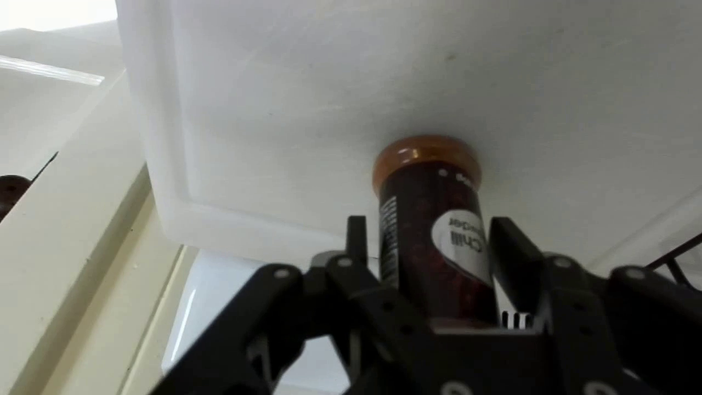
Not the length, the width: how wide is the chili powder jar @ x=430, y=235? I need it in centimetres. Approximately 4.2cm.
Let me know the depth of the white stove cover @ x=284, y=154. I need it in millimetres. Approximately 196mm.
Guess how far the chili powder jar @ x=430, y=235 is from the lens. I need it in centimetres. Approximately 15.1cm.
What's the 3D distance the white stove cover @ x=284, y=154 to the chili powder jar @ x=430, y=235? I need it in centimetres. Approximately 8.4cm.
